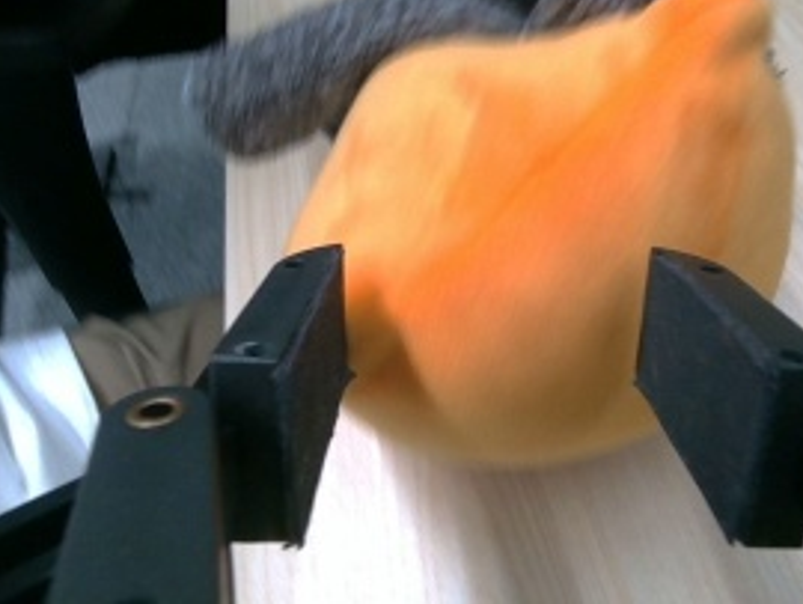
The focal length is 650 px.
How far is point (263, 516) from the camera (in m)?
0.07
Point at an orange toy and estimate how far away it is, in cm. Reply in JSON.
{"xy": [545, 233], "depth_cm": 12.0}
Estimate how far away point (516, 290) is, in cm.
12.0
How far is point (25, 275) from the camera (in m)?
1.22
